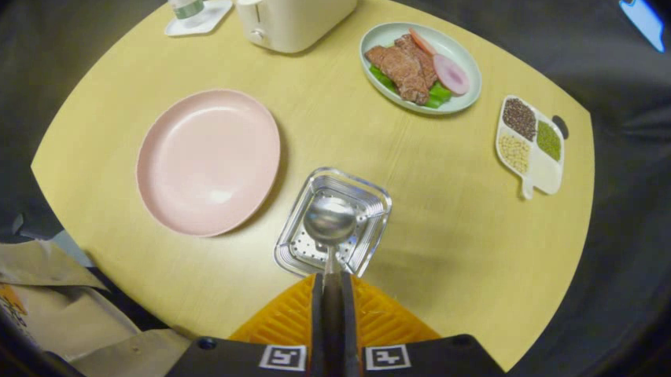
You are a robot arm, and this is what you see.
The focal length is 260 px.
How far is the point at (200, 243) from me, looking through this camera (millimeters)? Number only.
294
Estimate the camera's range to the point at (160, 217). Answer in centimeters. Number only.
27.4
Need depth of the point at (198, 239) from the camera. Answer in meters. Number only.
0.295
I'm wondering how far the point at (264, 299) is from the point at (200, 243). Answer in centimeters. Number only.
11.5
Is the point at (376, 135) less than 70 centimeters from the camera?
Yep.
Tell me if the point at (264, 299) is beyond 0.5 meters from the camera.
Nope.
